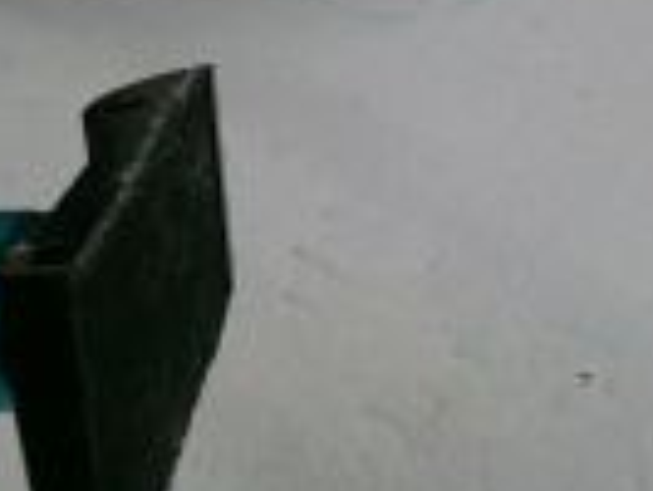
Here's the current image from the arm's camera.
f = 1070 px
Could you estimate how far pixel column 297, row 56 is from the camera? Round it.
It's 25 centimeters away.
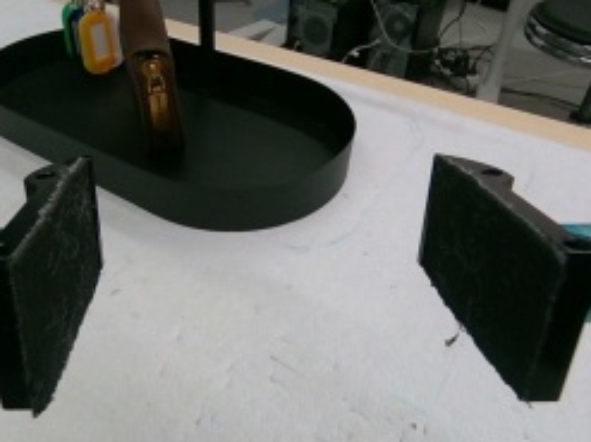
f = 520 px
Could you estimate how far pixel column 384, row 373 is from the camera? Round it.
It's 23 centimeters away.
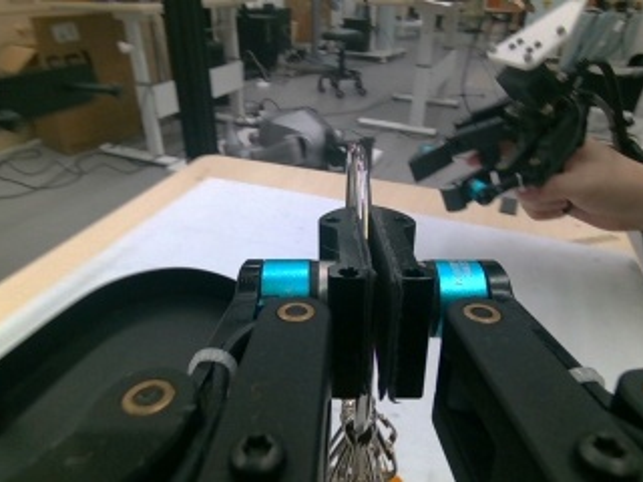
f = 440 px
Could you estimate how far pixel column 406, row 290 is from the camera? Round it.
It's 8 centimeters away.
